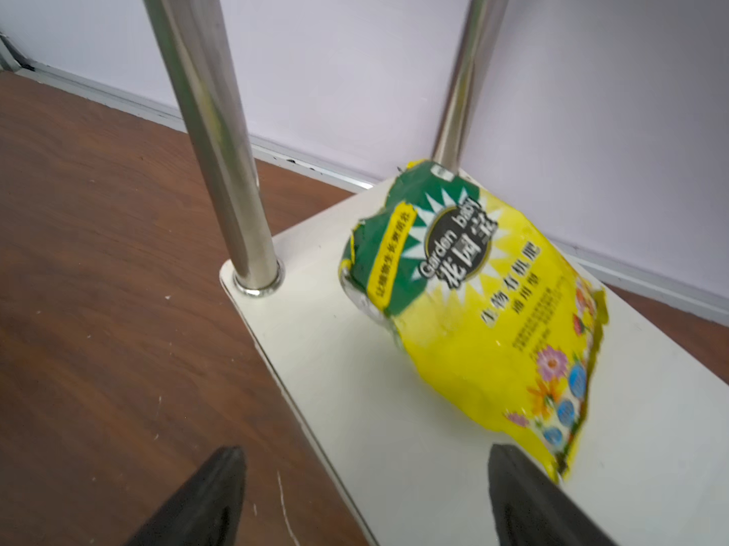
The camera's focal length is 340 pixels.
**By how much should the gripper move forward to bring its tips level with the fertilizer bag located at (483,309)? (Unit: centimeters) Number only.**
7.5

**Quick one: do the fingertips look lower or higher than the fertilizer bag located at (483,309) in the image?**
lower

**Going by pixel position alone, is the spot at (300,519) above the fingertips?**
no

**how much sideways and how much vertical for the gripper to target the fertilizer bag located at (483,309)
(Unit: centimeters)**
right: 6.3 / up: 0.2

